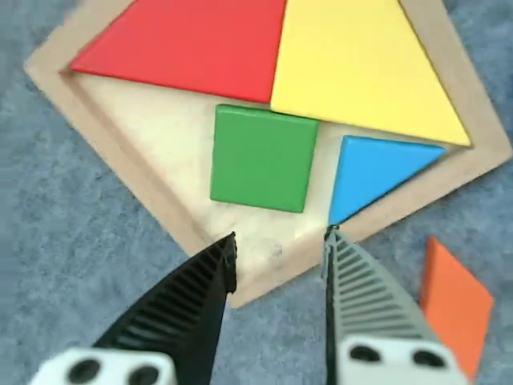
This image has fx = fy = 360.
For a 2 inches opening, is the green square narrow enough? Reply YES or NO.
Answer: YES
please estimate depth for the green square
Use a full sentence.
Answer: Seen from the camera, the green square lies at a depth of 5.1 inches.
